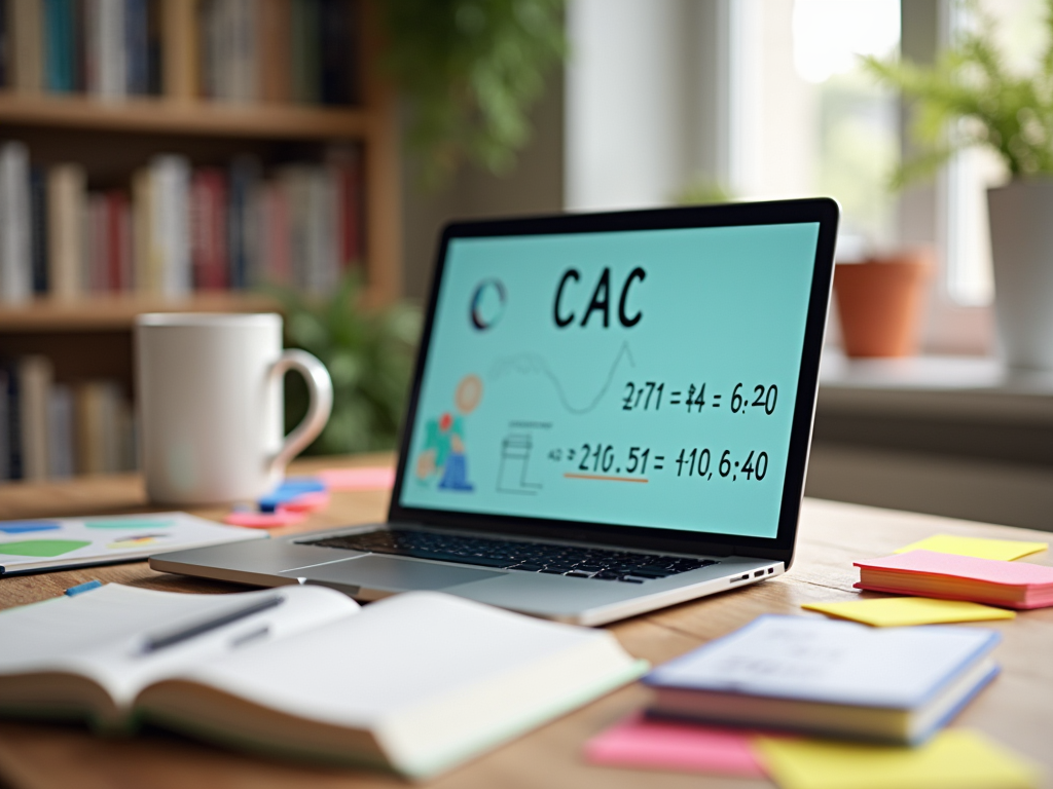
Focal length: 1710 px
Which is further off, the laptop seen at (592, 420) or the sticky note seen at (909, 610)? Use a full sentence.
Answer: Comparing the sticky note seen at (909, 610) and the laptop seen at (592, 420), the more distant object is the laptop.
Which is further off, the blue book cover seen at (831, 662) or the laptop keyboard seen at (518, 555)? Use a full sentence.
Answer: Comparing the laptop keyboard seen at (518, 555) and the blue book cover seen at (831, 662), the more distant object is the laptop keyboard.
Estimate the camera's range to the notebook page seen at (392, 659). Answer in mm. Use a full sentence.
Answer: Looking through the camera, the notebook page seen at (392, 659) is about 683 millimetres away.
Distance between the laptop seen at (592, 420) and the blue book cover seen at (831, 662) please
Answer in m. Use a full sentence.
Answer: The vector from the laptop seen at (592, 420) to the blue book cover seen at (831, 662) has a length of 0.33 metres.
